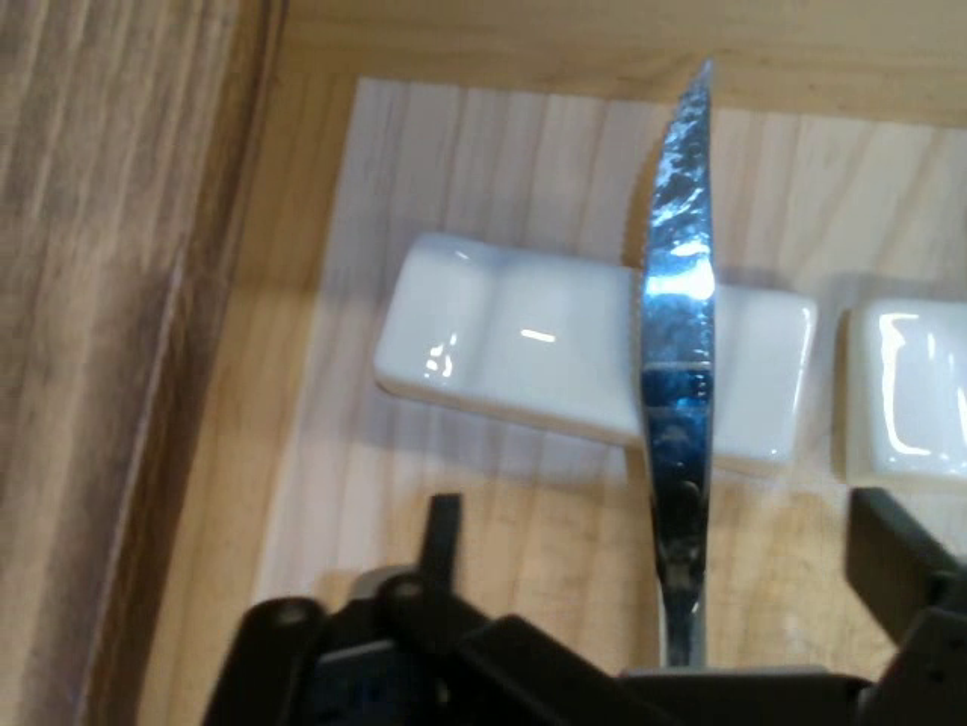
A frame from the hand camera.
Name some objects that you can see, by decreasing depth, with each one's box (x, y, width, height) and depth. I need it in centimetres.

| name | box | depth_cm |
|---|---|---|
| white ceramic cutlery rest | [375, 234, 441, 236] | 22.7 |
| silver metal knife | [641, 60, 75, 607] | 22.0 |
| white ceramic cutlery rest | [846, 298, 121, 192] | 20.8 |
| wooden tray | [0, 0, 967, 724] | 15.2 |

